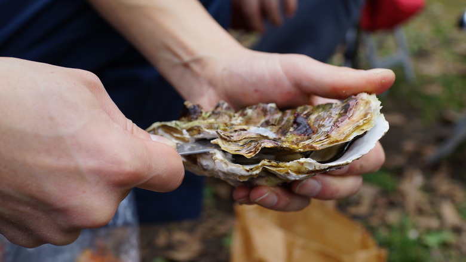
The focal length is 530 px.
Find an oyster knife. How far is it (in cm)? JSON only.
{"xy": [196, 147], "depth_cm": 30.4}
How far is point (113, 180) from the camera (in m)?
0.25
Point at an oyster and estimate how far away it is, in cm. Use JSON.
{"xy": [276, 139], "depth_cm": 29.6}
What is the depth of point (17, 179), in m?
0.24
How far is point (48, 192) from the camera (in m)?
0.24
